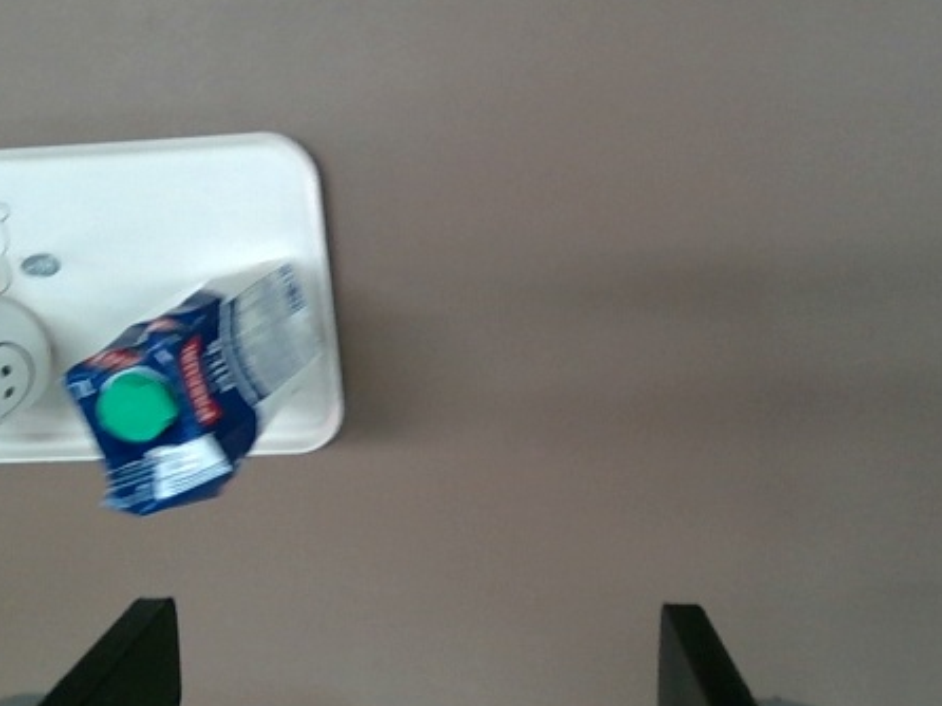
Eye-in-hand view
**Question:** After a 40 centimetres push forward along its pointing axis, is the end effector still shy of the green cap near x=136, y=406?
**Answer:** No.

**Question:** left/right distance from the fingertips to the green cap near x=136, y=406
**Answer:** I'd say 0.14 metres to the left.

